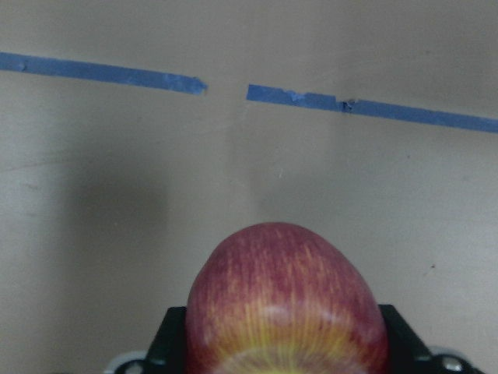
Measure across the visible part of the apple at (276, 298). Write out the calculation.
Physical span ≈ 7.6 cm
Opposite edges: (188, 298), (373, 298)
Span in pixels = 373 − 188 = 185 px
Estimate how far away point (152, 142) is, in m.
0.230
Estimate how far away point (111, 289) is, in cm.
24.3
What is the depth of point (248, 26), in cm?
22.6
